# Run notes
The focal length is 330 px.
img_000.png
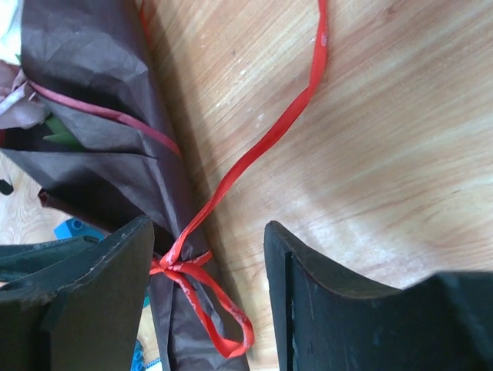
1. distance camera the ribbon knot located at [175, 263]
0.185 m.
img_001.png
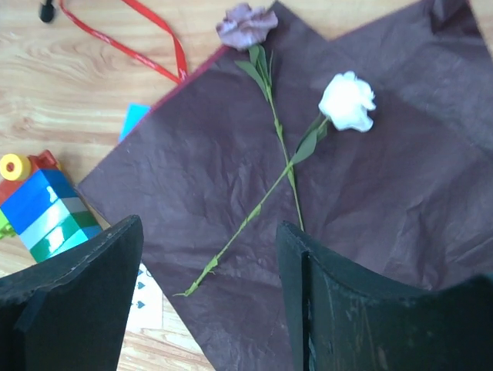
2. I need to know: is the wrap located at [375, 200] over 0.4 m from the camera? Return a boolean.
False
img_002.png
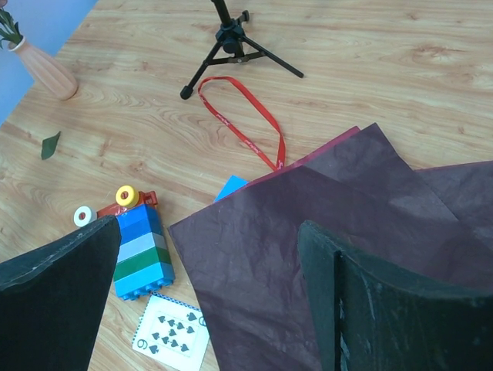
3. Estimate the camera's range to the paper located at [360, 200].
0.371 m.
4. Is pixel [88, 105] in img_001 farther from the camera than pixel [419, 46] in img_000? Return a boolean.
True
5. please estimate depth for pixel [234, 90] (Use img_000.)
0.174 m.
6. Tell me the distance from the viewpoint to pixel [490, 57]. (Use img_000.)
0.112 m.
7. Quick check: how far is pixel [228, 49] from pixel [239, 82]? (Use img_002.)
0.055 m.
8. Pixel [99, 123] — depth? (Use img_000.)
0.168 m.
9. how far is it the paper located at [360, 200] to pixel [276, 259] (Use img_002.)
0.111 m.
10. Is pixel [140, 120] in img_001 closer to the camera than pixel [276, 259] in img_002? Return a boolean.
True
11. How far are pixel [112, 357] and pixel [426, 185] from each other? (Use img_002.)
0.397 m.
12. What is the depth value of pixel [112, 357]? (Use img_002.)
0.376 m.
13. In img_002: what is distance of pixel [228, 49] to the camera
0.477 m.
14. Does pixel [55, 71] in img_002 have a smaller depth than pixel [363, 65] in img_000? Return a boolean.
False
